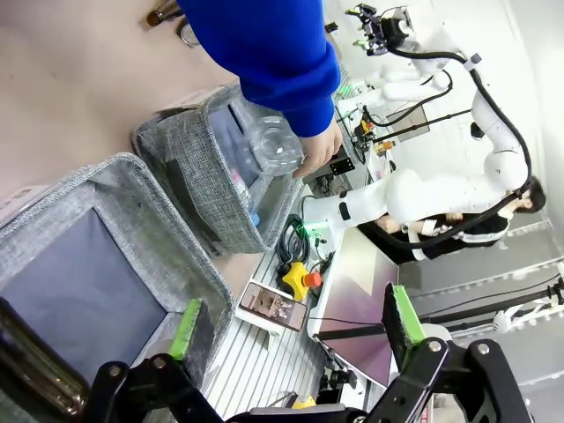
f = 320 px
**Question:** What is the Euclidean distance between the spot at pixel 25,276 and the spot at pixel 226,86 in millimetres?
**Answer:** 328 mm

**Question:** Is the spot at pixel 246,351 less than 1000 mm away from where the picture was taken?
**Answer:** yep

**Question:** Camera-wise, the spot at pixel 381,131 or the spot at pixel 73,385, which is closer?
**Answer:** the spot at pixel 73,385

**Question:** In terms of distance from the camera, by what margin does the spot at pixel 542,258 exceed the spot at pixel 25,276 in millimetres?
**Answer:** 2128 mm

